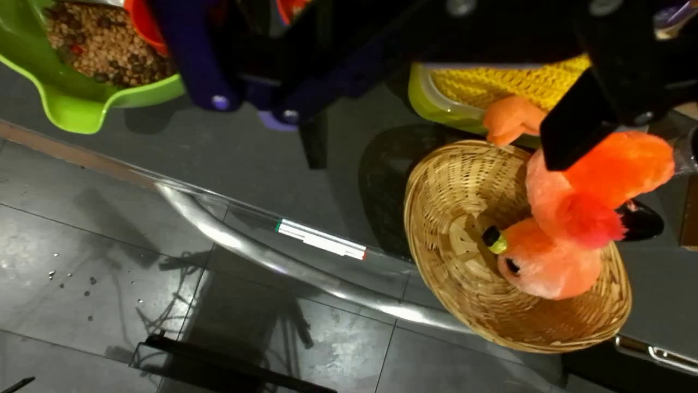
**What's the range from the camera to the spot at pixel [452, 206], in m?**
0.498 m

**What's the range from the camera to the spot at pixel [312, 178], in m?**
0.492 m

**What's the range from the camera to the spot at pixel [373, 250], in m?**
0.495 m

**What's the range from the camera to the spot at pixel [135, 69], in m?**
0.437 m

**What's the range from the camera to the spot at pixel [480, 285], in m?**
0.499 m

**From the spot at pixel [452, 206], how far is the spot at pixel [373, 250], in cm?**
11.3 cm

